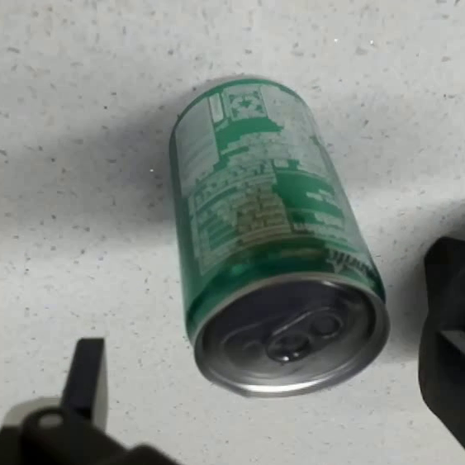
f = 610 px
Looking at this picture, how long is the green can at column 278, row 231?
about 10.9 centimeters
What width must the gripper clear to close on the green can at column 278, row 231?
about 5.2 centimeters
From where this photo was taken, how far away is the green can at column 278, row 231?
about 15.9 centimeters
